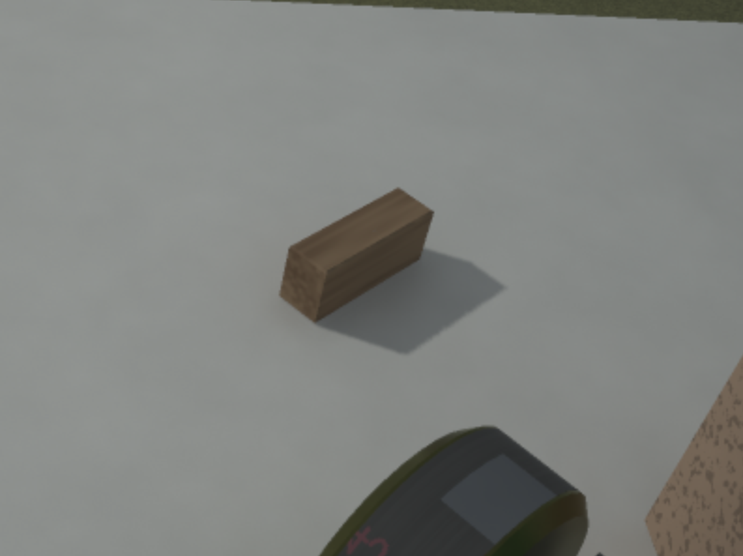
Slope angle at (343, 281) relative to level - 90°
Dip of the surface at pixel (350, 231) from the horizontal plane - 0°
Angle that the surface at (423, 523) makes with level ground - 24°
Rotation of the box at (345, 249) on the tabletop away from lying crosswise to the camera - 49°
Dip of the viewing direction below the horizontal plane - 39°
